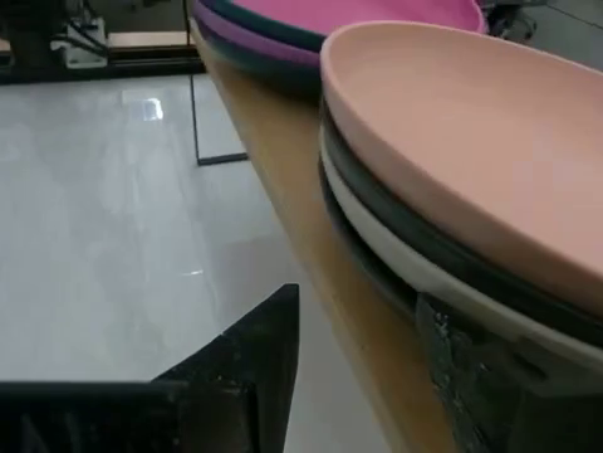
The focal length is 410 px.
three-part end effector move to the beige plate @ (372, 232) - Right: 0.2 inches, up: 0.6 inches and forward: 0.3 inches
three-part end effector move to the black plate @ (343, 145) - Left: 0.1 inches, up: 1.5 inches and forward: 0.9 inches
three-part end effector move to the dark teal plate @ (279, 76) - Left: 1.1 inches, up: 2.2 inches and forward: 5.4 inches
